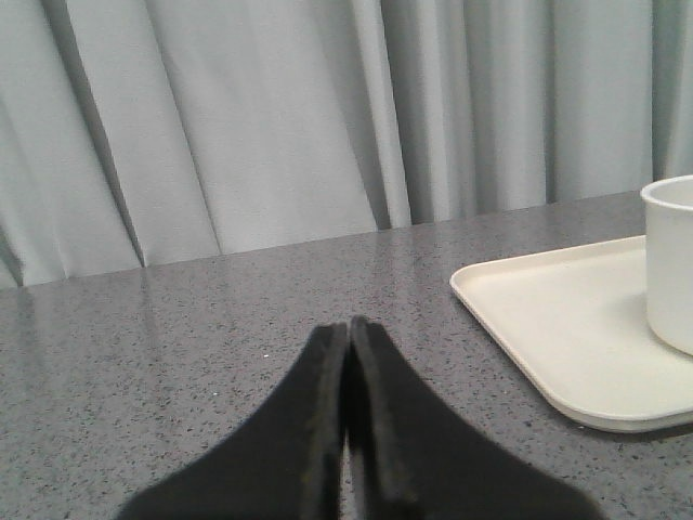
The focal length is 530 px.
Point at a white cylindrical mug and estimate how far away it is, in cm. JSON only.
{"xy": [675, 281], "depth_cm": 28.6}
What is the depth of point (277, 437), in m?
0.072
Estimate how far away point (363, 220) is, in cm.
64.3
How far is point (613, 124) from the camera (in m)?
0.651
